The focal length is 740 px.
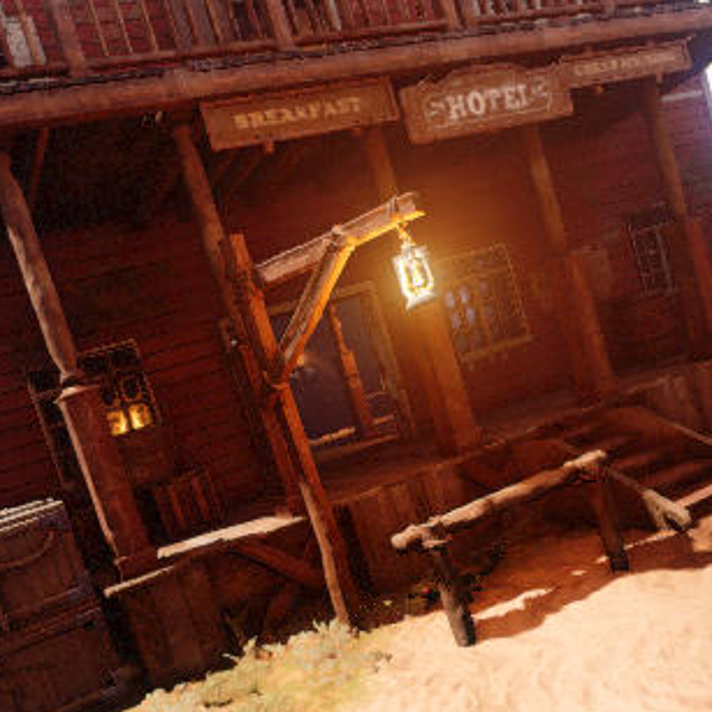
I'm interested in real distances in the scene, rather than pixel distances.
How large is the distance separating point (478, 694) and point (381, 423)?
13.1 meters

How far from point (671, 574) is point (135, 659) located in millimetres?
4340

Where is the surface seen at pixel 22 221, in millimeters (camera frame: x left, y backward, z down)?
(2764, -6146, -1068)

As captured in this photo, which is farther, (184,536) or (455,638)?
(184,536)

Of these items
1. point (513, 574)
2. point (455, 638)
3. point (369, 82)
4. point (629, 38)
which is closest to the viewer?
point (455, 638)

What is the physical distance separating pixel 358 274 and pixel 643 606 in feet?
22.4

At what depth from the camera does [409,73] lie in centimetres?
777

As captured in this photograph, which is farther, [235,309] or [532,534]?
[532,534]

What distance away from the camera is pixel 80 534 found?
7.22m

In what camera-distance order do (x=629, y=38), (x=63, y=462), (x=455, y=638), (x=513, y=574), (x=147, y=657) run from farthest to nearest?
(x=629, y=38), (x=63, y=462), (x=513, y=574), (x=147, y=657), (x=455, y=638)

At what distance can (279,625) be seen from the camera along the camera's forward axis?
21.1ft

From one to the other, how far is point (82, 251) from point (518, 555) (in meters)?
6.13

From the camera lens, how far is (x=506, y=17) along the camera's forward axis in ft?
28.1

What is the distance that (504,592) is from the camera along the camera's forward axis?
19.8 ft

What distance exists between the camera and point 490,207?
12.2m

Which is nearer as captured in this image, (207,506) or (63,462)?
(207,506)

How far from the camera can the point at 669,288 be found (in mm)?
13859

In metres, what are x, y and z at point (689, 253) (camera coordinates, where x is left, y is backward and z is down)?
(-3.95, -9.92, -1.09)

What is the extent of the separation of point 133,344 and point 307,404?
1303 centimetres

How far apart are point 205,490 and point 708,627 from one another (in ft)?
16.8

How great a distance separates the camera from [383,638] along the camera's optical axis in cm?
558

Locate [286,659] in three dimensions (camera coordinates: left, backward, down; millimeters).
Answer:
(553, -5597, 2448)

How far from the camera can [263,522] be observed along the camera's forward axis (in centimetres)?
695
